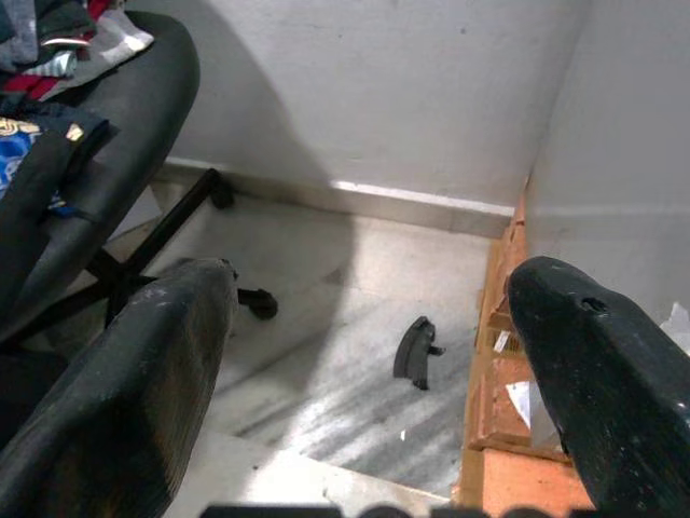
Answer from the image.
| black office chair visible | yes |
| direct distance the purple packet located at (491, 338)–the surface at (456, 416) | not visible |
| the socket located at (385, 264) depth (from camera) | socket not visible |
